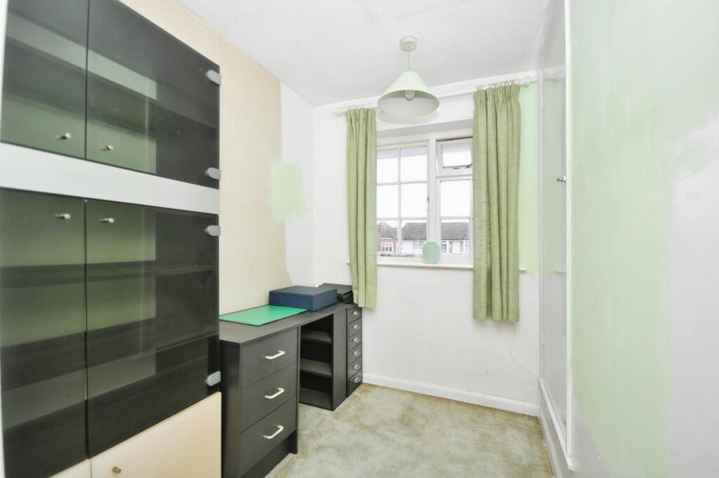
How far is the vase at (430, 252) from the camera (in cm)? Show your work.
Opposite edges: (431, 241), (431, 263)
Physical size ≈ 18.3 cm
Size in the image = 263 − 241 = 22 px
Focal length ≈ 300 px
Depth = focal length × physical size ÷ size in the image = 300 × 18.3 ÷ 22 = 249.5 cm
